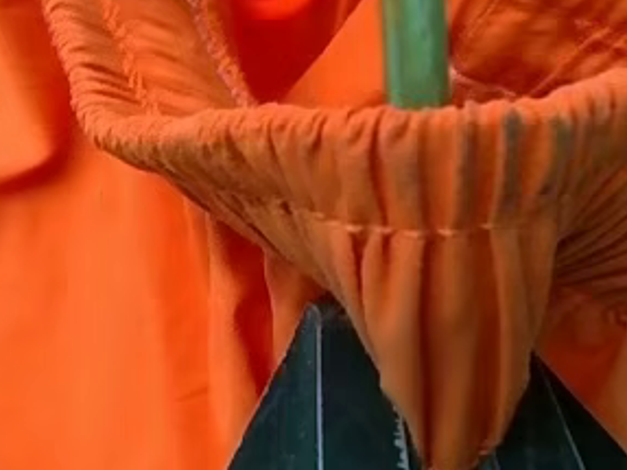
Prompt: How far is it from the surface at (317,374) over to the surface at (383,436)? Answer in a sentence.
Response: distance from the surface at (317,374) to the surface at (383,436) is roughly 0.7 centimeters

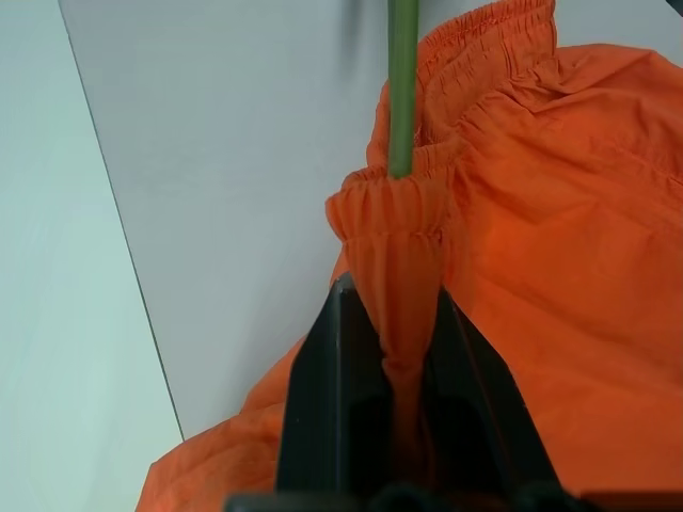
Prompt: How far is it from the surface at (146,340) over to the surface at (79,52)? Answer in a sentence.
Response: distance from the surface at (146,340) to the surface at (79,52) is roughly 29.1 centimeters

